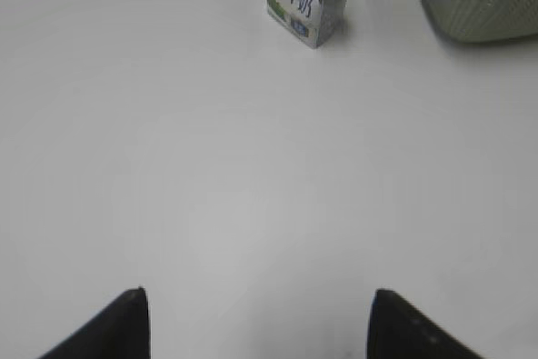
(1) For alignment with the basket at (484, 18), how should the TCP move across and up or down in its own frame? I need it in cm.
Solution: 18.8 cm to the right, 8.6 cm up.
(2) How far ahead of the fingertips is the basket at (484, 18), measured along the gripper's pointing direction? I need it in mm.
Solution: 298 mm.
